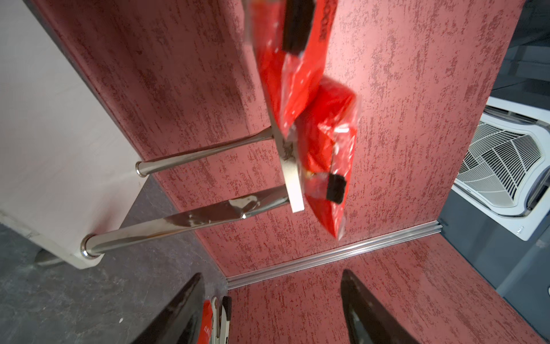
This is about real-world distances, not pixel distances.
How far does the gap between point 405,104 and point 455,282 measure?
634 millimetres

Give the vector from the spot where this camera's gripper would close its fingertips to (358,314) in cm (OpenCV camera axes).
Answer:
(3.5, 0.2, -1.8)

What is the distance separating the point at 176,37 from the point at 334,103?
431mm

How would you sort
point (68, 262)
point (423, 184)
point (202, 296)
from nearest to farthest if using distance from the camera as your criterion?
point (202, 296), point (68, 262), point (423, 184)

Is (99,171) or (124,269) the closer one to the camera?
(99,171)

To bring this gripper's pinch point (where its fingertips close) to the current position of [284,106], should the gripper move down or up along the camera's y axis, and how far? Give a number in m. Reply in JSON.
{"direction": "up", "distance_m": 0.075}

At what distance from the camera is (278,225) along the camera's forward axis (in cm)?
71.5

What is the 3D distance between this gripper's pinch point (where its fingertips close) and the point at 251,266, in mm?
824

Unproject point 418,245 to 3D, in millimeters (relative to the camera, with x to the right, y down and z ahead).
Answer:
(611, 292, 807)

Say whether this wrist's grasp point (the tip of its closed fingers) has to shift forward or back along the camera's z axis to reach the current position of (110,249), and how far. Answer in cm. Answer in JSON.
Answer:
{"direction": "forward", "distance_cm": 15.5}

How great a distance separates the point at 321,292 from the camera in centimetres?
76.2

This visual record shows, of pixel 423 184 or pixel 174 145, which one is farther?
pixel 423 184

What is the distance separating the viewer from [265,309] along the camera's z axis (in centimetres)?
76.4

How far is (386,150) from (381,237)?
0.429 meters

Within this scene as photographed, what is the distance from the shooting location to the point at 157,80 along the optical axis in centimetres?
42.4

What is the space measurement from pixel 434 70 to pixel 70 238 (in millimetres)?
744

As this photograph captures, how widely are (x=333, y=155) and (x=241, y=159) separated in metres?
0.461

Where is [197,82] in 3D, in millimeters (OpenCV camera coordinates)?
(-169, -184, 433)

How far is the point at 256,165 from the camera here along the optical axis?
56.4 cm

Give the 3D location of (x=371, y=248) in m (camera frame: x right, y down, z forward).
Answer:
(0.426, 0.311, 0.830)

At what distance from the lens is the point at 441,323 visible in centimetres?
61.0

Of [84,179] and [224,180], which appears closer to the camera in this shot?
[84,179]

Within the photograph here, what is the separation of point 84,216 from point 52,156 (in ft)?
0.257

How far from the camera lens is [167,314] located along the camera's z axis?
69 mm

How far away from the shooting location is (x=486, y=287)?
650 millimetres

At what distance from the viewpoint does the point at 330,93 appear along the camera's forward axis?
9.3cm

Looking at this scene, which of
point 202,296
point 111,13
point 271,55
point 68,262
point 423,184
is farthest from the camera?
point 423,184
